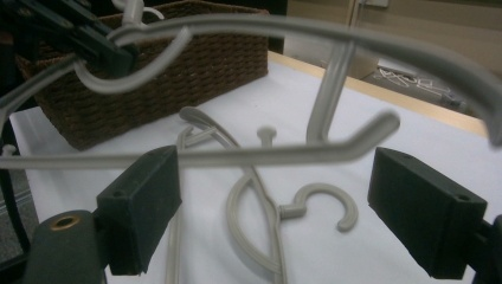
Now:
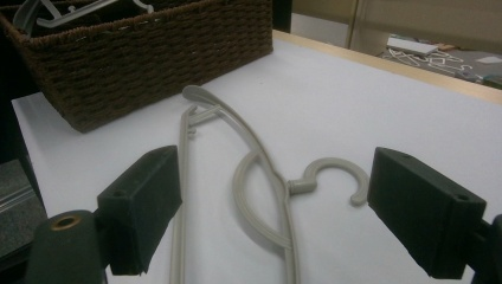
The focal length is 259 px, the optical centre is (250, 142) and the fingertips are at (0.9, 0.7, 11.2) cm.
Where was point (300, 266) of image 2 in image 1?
out of view
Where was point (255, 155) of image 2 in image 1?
[248, 179]
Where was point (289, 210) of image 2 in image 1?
[279, 234]
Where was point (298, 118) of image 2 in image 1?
[290, 143]
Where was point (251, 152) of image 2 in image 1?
[244, 175]
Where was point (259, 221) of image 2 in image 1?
[251, 246]
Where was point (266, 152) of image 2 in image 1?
[259, 175]
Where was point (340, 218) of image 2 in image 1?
[328, 243]
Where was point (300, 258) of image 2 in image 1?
[289, 283]
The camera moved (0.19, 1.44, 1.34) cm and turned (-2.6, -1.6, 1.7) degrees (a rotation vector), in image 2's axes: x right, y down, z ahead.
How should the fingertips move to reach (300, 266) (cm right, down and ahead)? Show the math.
In image 1: out of view, so can't triangulate
Depth ≈ 19.8 cm
Right of the camera = (x − centre x) × depth ÷ focal length = (300 − 250) × 19.8 ÷ 259 = 3.8 cm
Down from the camera = (y − centre y) × depth ÷ focal length = (266 − 142) × 19.8 ÷ 259 = 9.5 cm
Offset = (right, down, depth) − fingertips = (3.8, 9.5, 19.8) − (0.9, 0.7, 11.2) = (2.9, 8.8, 8.6) cm
Between the fingers? no
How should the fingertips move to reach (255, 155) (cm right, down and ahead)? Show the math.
In image 1: (248, 179)
Lens distortion: small
With the camera's turn undone = (248, 179) rotated by (2.6, 1.6, -1.7) degrees = (256, 167)
Shift in y = 167 − 155 = 12 px
Pixels from centre = 167 − 142 = 25 px
Depth = (focal length × move down − pixels from centre × move ahead) ÷ shift = (259 × 1.44 − 25 × 1.34) ÷ 12 = (372.96 − 33.5) ÷ 12 = 339.46 ÷ 12 = 28.3 cm
Right of the camera = (x − centre x) × depth ÷ focal length = (255 − 250) × 28.3 ÷ 259 = 0.5 cm
Down from the camera = (y − centre y) × depth ÷ focal length = (155 − 142) × 28.3 ÷ 259 = 1.4 cm
Offset = (right, down, depth) − fingertips = (0.5, 1.4, 28.3) − (0.9, 0.7, 11.2) = (-0.4, 0.7, 17.1) cm
Between the fingers? no
